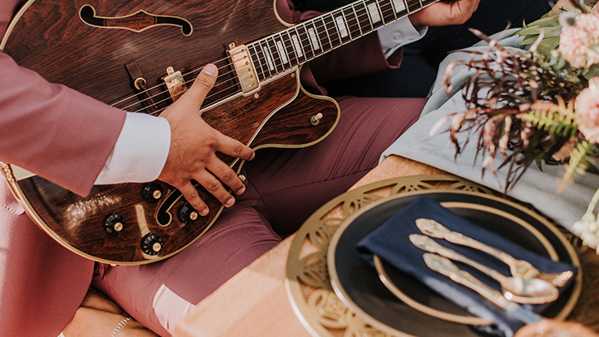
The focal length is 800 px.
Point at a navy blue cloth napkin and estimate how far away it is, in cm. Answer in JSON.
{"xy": [454, 291], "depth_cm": 88.5}
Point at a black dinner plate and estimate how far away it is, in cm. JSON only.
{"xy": [415, 320], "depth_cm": 86.8}
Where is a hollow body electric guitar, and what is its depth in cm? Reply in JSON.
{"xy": [172, 49], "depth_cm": 128.1}
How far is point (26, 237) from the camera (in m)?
1.290
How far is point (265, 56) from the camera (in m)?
1.359
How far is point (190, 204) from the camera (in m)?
1.284
